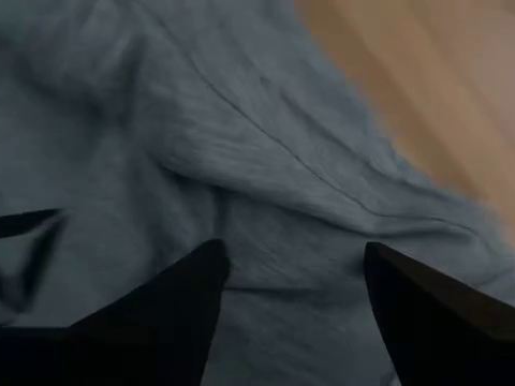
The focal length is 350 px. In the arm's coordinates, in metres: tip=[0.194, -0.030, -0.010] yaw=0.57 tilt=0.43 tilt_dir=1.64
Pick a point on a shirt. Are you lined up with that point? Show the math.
Shirt: at (270, 182)
Going straight down, the gripper lands at: (291, 252)
Offset right in the image ≈ -0.007 m
Offset up in the image ≈ 0.022 m
Image right, in the arm's axes = (cos(yaw), sin(yaw)) = (cos(0.57), sin(0.57)) = (0.842, 0.540)
Image up, in the arm's axes = (-sin(yaw), cos(yaw)) = (-0.540, 0.842)
Move = offset right × image right + offset up × image up = -0.007 × (0.842, 0.540) + 0.022 × (-0.540, 0.842) = (-0.018, 0.015) m
Target = tip + move = (0.194, -0.030) + (-0.018, 0.015) = (0.176, -0.015) m
Length of the move = √((-0.018)² + 0.015²) = 0.023 m
Lined up (within 0.02 m)? 0.023 ≥ 0.02, so no
